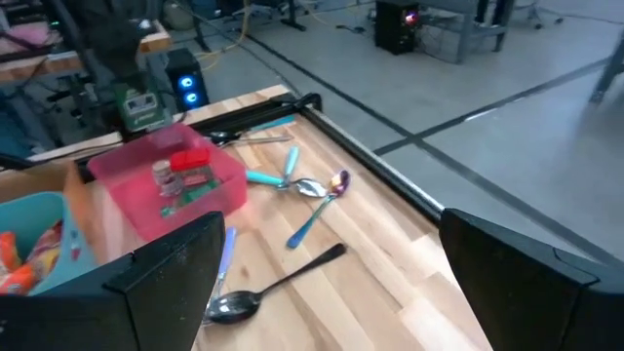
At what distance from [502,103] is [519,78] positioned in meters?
0.55

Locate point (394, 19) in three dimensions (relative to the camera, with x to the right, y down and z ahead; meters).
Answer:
(0.873, -1.613, 3.296)

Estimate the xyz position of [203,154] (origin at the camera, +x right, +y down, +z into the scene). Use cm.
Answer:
(-17.6, -3.1, 52.0)

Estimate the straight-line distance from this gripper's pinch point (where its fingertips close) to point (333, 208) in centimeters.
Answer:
41.7

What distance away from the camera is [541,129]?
2.18 metres

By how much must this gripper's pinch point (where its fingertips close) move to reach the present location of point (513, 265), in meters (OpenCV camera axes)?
(0.041, 0.005, -0.030)

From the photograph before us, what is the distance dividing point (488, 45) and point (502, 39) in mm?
149

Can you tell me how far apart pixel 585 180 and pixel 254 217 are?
6.745ft

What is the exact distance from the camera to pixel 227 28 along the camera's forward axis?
4.71 m

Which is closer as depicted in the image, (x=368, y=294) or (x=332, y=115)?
(x=368, y=294)

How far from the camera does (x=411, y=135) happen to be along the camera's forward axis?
2223mm

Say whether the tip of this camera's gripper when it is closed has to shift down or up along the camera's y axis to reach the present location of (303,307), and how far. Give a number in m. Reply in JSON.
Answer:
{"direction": "down", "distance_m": 0.148}

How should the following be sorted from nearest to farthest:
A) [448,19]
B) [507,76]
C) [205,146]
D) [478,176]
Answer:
[205,146] → [478,176] → [507,76] → [448,19]

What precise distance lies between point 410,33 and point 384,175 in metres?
3.32

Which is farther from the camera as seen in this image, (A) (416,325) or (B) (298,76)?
(B) (298,76)

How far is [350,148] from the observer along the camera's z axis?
636 mm

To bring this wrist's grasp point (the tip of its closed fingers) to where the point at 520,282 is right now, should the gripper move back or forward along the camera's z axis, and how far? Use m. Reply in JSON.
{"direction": "back", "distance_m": 0.032}

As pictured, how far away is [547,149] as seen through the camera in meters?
2.01

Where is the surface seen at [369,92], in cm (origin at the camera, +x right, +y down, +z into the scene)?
(51.3, -71.8, 279.8)

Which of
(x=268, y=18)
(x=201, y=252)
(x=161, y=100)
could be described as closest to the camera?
(x=201, y=252)

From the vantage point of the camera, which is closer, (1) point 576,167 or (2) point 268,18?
(1) point 576,167

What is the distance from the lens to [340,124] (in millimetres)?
2398

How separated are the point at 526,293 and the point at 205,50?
14.383ft

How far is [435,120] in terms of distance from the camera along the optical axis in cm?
236.0

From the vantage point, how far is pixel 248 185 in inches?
23.00

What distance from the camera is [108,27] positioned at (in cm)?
38.1

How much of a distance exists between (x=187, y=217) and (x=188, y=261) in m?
0.41
